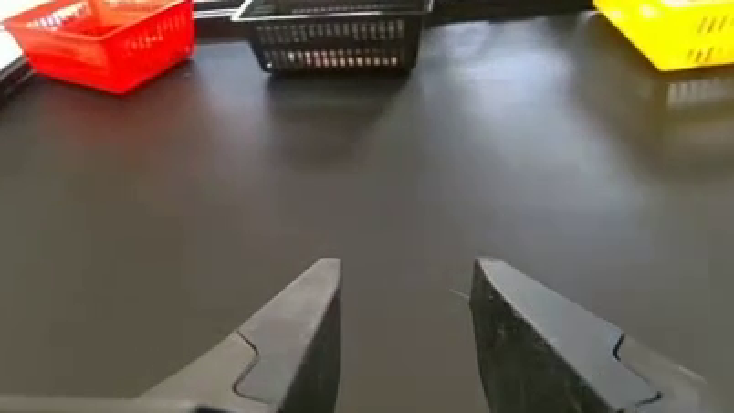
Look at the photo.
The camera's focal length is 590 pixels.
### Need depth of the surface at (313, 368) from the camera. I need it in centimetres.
About 7.8 centimeters from the camera.

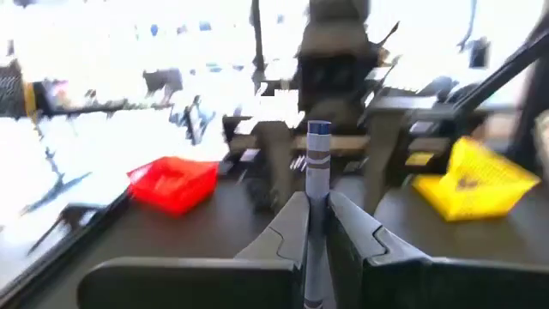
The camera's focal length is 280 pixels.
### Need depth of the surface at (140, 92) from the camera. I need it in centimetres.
About 210.4 centimeters from the camera.

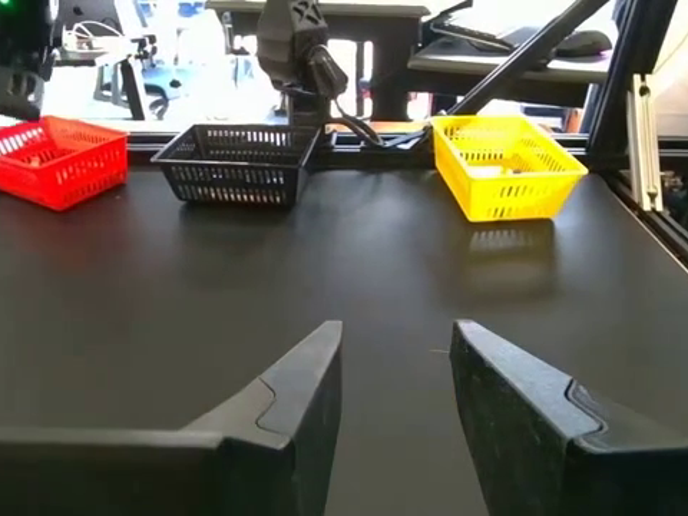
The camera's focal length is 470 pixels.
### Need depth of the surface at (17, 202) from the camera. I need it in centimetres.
About 49.9 centimeters from the camera.

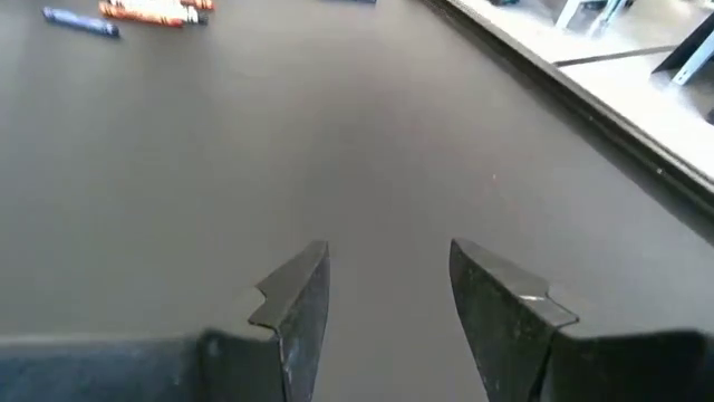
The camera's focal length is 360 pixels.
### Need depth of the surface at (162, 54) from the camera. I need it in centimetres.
About 35.9 centimeters from the camera.

